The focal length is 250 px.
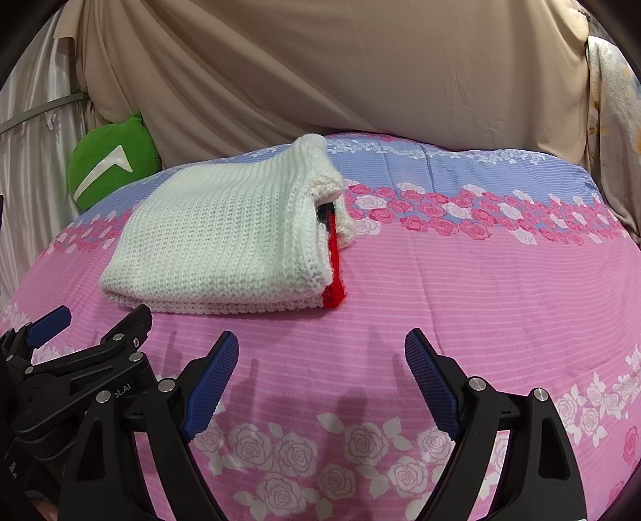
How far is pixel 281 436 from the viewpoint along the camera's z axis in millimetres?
113

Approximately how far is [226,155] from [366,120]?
368 millimetres

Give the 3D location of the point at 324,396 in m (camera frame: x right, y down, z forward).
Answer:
(0.002, 0.073, 0.130)

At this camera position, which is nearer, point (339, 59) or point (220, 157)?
point (339, 59)

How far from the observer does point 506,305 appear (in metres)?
0.156

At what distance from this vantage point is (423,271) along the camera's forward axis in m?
0.194

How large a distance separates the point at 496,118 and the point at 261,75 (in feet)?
1.711

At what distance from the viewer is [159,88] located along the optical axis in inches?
16.35

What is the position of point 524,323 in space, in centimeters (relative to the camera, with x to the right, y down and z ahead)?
(15.7, 4.1, 14.1)

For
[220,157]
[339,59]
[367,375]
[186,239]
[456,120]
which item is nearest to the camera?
[367,375]

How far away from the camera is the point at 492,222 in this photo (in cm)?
23.8

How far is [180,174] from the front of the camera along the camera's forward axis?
23.8 centimetres

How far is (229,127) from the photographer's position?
1.700ft

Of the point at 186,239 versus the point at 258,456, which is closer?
the point at 258,456

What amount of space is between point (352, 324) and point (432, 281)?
3.00 inches

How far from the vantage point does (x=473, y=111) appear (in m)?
0.378

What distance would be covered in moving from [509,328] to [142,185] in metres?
0.669

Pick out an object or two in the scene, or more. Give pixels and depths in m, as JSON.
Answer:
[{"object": "garment", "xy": [224, 241], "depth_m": 0.172}, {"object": "cover", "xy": [481, 281], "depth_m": 0.179}]
